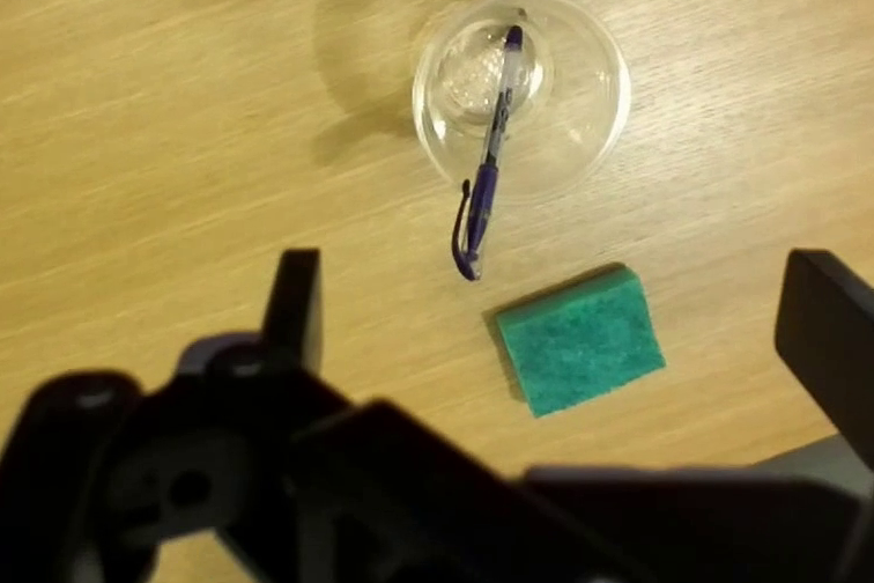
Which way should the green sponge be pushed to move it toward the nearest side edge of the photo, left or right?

Right.

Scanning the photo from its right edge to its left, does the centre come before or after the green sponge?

After.

